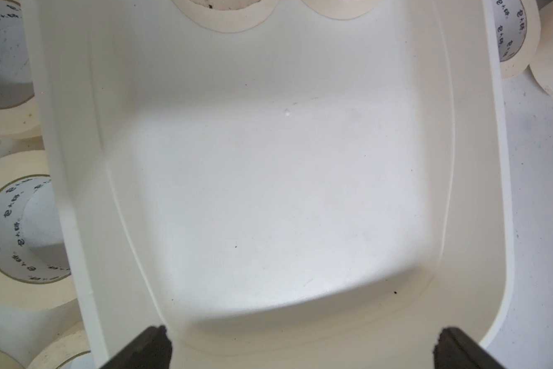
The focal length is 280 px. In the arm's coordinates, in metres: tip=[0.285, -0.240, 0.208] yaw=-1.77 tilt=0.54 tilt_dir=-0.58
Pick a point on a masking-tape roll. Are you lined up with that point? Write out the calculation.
Masking-tape roll: at (1, 265)
Where the gripper would land: (262, 242)
Error right in the image ≈ -0.203 m
Error up in the image ≈ -0.005 m
Image right, in the arm's axes = (cos(yaw), sin(yaw)) = (cos(-1.77), sin(-1.77)) = (-0.198, -0.980)
Image up, in the arm's axes = (-sin(yaw), cos(yaw)) = (0.980, -0.198)
Move = error right · image right + error up · image up = -0.203 · (-0.198, -0.980) + (-0.005) · (0.980, -0.198) = (0.035, 0.200) m
Goal = tip + move = (0.285, -0.240) + (0.035, 0.200) = (0.320, -0.040) m
Length of the move = √(0.035² + 0.200²) = 0.203 m
Lined up (within 0.02 m)? 0.203 ≥ 0.02, so no
